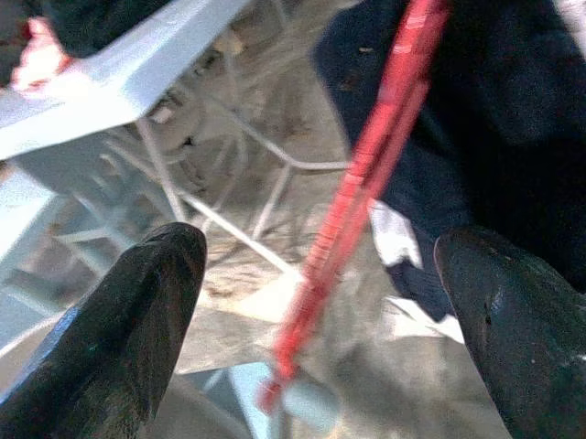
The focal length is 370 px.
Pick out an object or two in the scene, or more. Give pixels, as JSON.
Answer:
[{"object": "garment", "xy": [494, 120]}, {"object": "hanger", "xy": [366, 183]}]

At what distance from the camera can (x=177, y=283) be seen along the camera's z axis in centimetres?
7.8

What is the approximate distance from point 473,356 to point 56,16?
0.849m

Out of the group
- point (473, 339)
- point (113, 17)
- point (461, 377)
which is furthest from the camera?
point (461, 377)

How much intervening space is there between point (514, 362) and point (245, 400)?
0.652m

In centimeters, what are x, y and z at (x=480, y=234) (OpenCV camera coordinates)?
(4.4, 0.3, 8.7)

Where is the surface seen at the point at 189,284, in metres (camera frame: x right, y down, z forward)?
(-0.025, 0.015, 0.086)

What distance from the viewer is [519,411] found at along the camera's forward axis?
0.064 meters

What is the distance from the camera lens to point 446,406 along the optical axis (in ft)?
2.554

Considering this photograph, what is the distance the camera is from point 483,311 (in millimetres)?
76

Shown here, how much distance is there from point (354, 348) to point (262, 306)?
32.3 centimetres

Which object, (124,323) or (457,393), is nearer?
(124,323)

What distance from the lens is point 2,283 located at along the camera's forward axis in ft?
3.206

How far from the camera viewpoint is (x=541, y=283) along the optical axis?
6.6 cm

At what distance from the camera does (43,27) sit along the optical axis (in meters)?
0.740

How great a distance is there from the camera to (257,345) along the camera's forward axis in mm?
1038

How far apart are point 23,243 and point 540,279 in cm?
126.5
